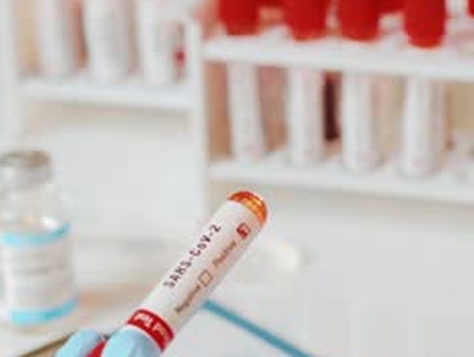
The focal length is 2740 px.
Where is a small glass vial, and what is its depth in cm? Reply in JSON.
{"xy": [29, 242], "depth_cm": 97.3}
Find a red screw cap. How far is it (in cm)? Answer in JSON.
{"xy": [359, 5], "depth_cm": 99.4}
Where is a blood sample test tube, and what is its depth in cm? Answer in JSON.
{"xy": [176, 294], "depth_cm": 78.3}
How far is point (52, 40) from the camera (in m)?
1.111
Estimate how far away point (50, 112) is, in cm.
113.4
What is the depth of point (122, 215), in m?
1.066
